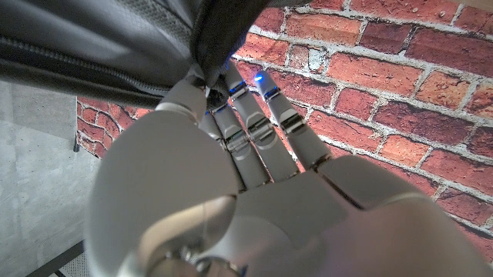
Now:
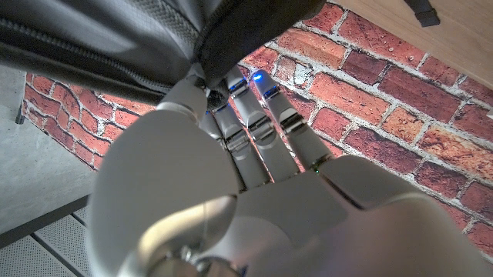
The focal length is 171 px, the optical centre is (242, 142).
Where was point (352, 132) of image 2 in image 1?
[381, 109]
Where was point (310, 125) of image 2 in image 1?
[332, 109]
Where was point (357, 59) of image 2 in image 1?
[375, 30]
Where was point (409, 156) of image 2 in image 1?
[456, 124]
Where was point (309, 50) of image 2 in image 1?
[321, 32]
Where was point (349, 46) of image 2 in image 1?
[364, 18]
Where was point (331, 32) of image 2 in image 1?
[342, 9]
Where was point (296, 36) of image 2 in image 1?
[305, 22]
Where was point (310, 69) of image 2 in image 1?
[325, 52]
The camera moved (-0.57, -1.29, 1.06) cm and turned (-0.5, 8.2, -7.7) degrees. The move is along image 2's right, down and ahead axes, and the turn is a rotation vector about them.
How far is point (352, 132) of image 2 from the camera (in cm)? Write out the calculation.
Match in image 1: (381, 109)
Lens distortion: small
With the camera's turn undone = (381, 109) rotated by (0.5, -8.2, 7.7) degrees = (347, 126)
Disparity in y = 126 − 132 = -6 px, too small to triangulate
Estimated depth ≈ 45.0 cm
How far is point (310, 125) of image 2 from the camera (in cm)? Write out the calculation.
Match in image 1: (332, 109)
Lens distortion: small
With the camera's turn undone = (332, 109) rotated by (0.5, -8.2, 7.7) degrees = (306, 120)
Disparity in y = 120 − 125 = -5 px, too small to triangulate
Estimated depth ≈ 47.2 cm
